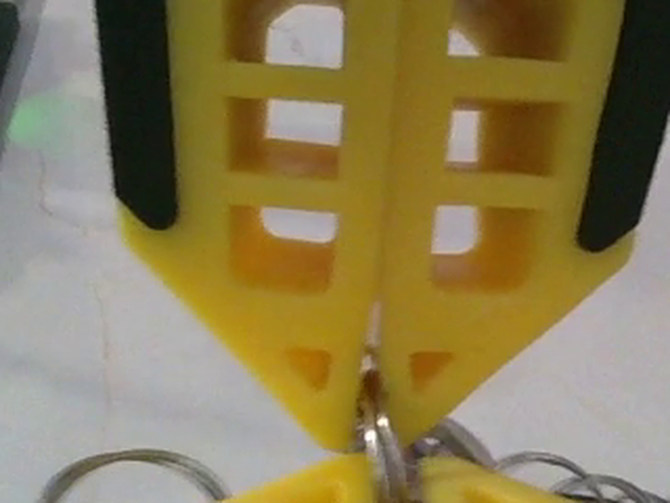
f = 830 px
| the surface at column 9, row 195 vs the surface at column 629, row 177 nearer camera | The surface at column 629, row 177 |
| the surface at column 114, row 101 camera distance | 2.9 in |
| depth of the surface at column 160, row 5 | 2.8 in |
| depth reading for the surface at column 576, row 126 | 3.0 in |
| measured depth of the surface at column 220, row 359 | 12.0 in |
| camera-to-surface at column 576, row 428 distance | 11.4 in |
